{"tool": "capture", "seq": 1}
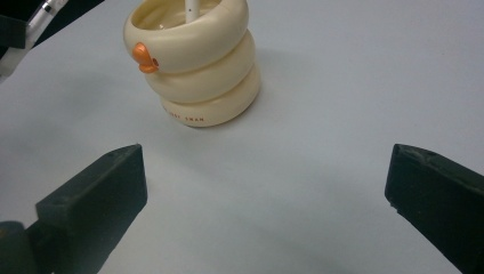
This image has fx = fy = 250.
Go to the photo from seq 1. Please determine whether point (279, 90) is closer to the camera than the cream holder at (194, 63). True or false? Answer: false
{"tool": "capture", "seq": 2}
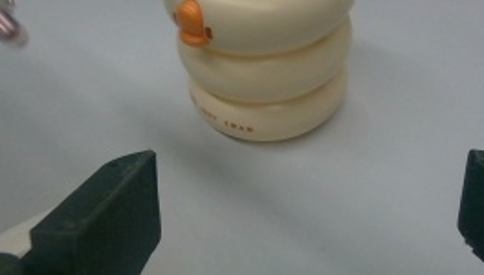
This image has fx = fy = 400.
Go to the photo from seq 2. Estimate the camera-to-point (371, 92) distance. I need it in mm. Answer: 267mm or so.
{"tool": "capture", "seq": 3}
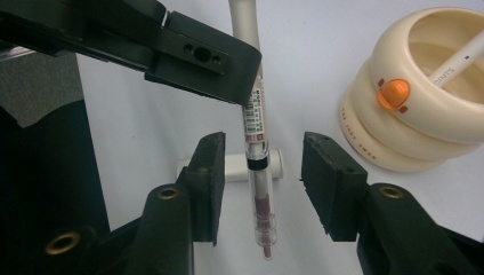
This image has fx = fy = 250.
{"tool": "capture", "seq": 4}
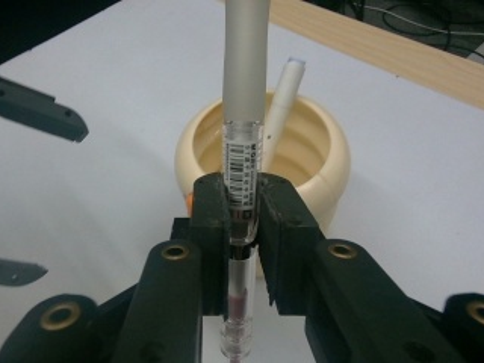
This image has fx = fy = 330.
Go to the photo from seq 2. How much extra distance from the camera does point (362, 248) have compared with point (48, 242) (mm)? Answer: Looks like 130mm.
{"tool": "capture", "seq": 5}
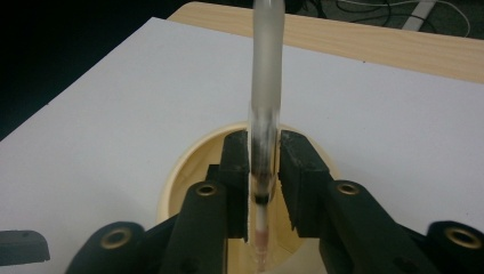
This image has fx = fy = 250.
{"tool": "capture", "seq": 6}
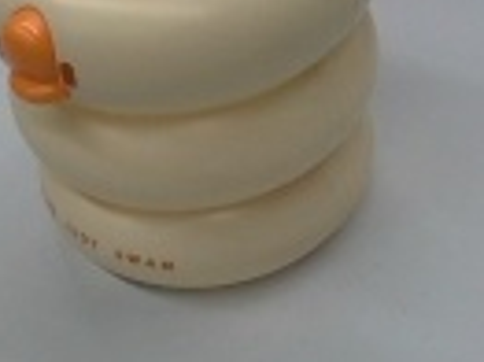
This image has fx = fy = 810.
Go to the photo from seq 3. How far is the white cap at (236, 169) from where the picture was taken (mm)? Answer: Approximately 205mm.
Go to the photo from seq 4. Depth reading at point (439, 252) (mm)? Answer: The camera is 250mm from point (439, 252).
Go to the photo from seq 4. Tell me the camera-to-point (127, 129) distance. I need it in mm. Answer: Roughly 332mm.
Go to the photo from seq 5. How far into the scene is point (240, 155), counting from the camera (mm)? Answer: Somewhere near 87mm.
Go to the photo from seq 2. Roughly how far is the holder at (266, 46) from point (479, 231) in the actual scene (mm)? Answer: Around 127mm, point to point.
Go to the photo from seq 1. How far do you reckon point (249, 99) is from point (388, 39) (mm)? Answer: Around 169mm, point to point.
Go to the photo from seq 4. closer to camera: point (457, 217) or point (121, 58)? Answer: Point (457, 217) is closer.
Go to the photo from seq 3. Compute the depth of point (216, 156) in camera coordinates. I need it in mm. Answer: The depth is 87mm.
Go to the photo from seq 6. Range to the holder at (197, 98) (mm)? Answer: Around 180mm.
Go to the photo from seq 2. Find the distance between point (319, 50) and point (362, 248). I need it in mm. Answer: Around 102mm.
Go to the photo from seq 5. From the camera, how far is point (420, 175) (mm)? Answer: Its depth is about 202mm.
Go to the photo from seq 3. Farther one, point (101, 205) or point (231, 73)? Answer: I'd go with point (101, 205).
